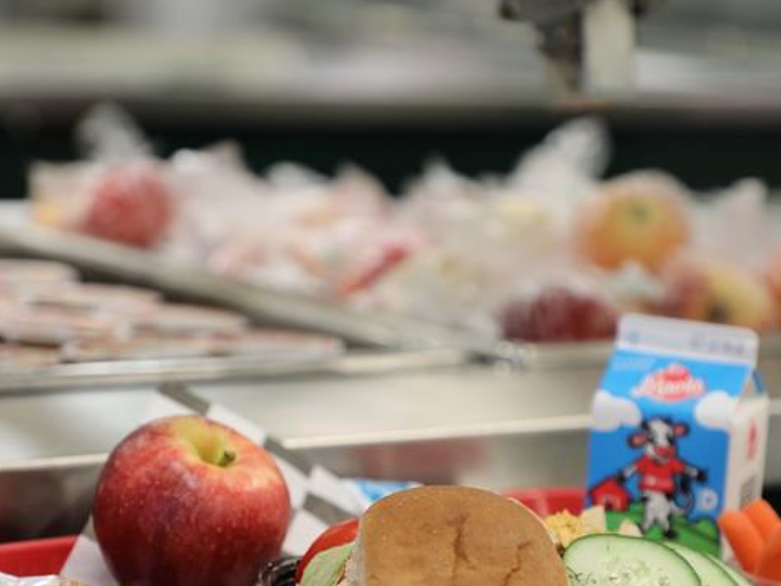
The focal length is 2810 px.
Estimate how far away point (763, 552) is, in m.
1.131
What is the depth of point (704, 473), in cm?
116.7
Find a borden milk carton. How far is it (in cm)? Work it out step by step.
Pixel: (678, 428)
Edge pixels: (668, 537), (688, 323)
Size in the image = √((688 − 668)² + (537 − 323)²) = 215 px
Actual size ≈ 9.0 cm
Depth = focal length × actual size ÷ size in the image = 2810 × 9.0 ÷ 215 = 117.6 cm
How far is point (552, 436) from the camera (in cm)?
133.5
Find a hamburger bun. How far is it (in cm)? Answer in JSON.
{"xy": [462, 585], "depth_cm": 97.9}
